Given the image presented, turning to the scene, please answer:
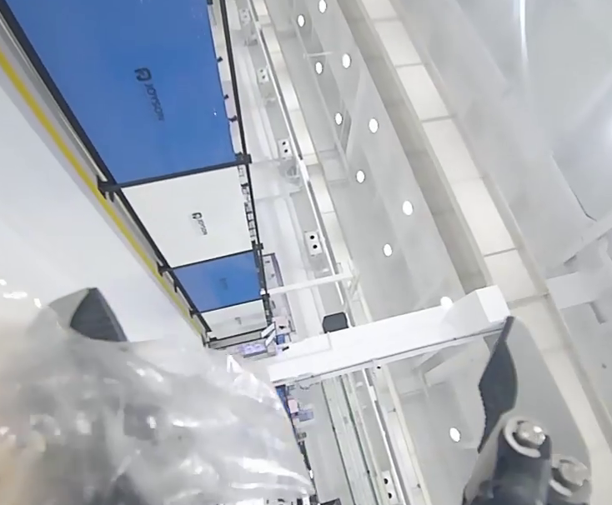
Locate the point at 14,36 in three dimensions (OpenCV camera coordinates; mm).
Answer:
(-1523, -1132, 2129)

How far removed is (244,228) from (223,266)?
79.6 cm

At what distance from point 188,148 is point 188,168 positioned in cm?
22.3

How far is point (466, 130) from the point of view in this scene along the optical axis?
893.2 cm

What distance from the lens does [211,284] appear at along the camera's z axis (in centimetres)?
524.8

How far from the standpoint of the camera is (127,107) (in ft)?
8.768

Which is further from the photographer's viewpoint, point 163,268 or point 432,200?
point 432,200

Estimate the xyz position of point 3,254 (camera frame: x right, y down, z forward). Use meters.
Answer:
(-1.304, 0.004, 1.684)

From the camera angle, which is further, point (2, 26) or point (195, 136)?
point (195, 136)

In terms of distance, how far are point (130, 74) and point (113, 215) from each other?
1.244 metres

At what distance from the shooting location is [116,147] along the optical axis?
2933 millimetres

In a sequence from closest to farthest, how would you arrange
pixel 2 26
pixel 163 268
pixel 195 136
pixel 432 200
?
pixel 2 26
pixel 195 136
pixel 163 268
pixel 432 200

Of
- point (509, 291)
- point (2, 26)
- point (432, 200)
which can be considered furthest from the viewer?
point (432, 200)

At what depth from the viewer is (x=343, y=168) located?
10.988 m

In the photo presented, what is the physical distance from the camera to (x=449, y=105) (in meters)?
8.991

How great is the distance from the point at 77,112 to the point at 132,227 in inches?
51.63

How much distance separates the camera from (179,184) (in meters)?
3.427

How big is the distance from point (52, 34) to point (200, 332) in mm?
4785

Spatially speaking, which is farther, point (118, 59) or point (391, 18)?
point (391, 18)

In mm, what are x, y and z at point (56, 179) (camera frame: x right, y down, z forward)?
(-1486, -436, 2393)

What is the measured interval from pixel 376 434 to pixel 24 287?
9735 millimetres

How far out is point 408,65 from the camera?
9251mm

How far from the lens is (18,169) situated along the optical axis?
198.6cm
